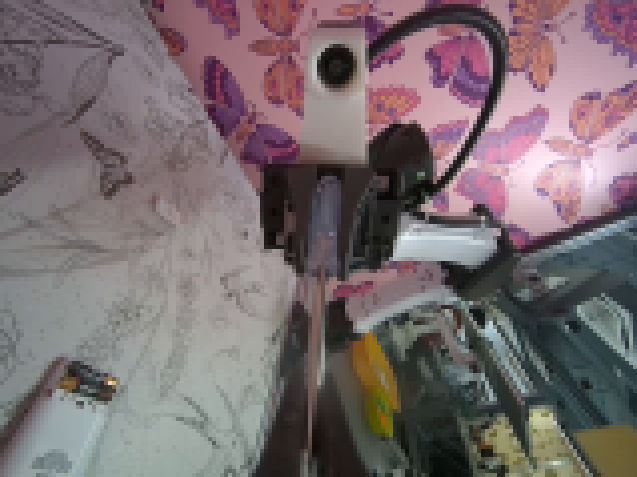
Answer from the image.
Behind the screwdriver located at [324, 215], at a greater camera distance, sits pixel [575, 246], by 63.4 centimeters.
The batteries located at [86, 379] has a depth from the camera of 23.5 centimeters.
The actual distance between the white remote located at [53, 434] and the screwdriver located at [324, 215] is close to 26.7 centimeters.
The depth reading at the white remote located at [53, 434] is 20.2 centimeters.
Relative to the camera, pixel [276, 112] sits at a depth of 69.7 centimeters.
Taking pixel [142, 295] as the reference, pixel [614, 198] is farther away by 39.8 centimeters.
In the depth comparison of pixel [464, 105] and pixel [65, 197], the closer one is pixel [65, 197].
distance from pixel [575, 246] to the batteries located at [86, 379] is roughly 106.7 centimeters
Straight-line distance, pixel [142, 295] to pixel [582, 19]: 94.3 centimeters.
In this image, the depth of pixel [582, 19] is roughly 57.1 centimeters.
